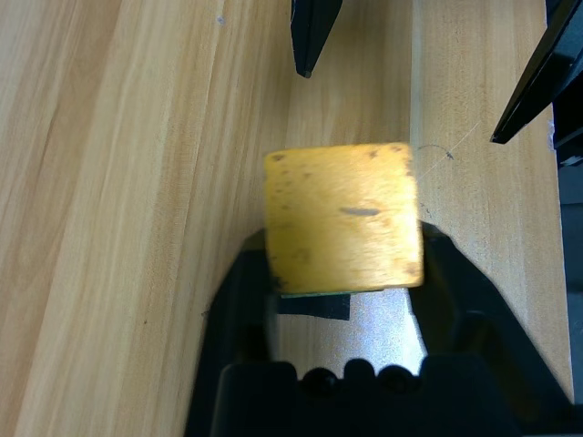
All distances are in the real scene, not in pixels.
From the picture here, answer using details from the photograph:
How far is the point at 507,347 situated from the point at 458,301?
0.048 ft

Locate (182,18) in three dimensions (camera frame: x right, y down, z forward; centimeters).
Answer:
(-8.2, -15.2, 26.8)

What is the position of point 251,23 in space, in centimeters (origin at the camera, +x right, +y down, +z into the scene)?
(-2.9, -14.6, 26.4)

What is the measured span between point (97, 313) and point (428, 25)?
0.967 feet

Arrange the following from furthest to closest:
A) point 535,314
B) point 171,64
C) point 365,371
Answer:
1. point 171,64
2. point 535,314
3. point 365,371

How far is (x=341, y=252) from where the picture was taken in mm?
102

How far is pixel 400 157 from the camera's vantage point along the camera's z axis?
0.344 ft

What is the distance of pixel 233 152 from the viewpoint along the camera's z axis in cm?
24.5

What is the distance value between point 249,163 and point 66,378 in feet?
0.568

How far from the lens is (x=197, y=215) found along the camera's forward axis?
9.33 inches

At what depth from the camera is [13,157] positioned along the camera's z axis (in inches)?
9.89

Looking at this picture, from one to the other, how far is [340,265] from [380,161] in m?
0.032

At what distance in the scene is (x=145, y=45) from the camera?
0.266 metres

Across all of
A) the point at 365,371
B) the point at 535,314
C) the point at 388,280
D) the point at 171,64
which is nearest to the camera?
the point at 365,371

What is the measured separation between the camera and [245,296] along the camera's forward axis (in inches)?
3.59

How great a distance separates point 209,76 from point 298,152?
18.3 centimetres

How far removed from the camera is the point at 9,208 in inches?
9.57

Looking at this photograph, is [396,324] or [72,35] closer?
[396,324]

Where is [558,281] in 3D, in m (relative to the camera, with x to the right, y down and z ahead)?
(0.161, 0.037, 0.215)

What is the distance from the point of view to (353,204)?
104mm

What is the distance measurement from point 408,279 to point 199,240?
16.1 centimetres

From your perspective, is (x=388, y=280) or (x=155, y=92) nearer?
(x=388, y=280)

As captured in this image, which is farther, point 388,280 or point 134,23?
point 134,23
